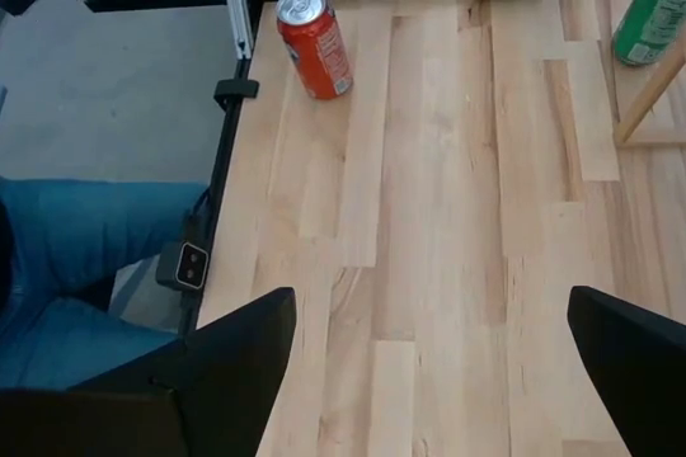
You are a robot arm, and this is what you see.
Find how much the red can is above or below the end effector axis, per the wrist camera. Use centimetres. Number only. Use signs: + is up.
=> 5.8
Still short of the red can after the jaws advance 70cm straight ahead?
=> no
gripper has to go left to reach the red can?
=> yes
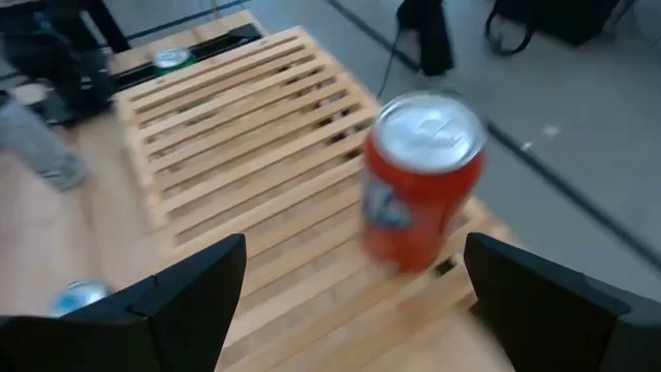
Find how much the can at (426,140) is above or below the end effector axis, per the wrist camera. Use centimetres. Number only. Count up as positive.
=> 1.9
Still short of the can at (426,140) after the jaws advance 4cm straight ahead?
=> yes
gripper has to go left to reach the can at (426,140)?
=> no
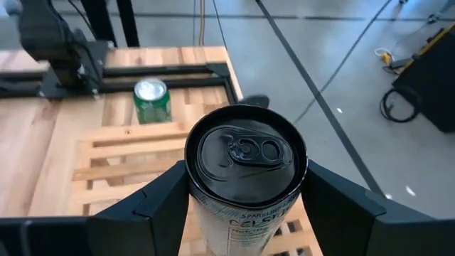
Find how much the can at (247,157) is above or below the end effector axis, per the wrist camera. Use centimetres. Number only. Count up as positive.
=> 1.1
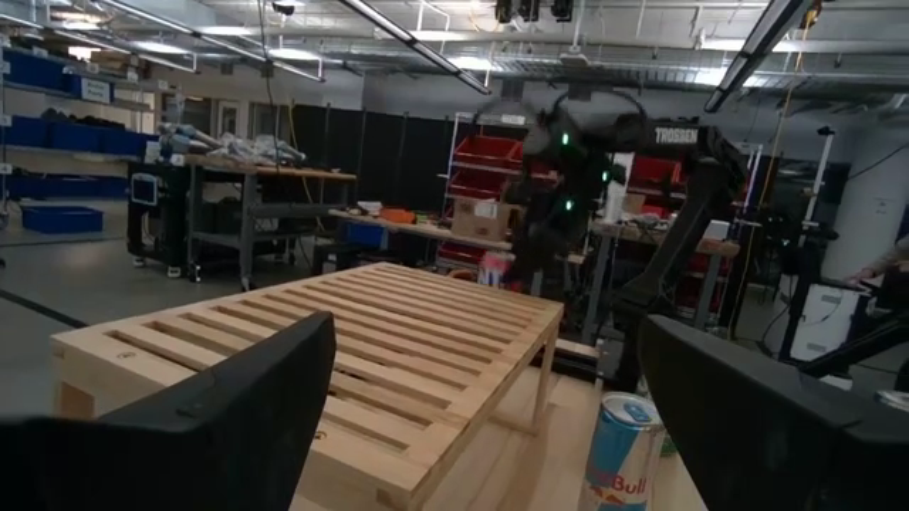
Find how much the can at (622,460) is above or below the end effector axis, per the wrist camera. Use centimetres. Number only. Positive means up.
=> -21.8
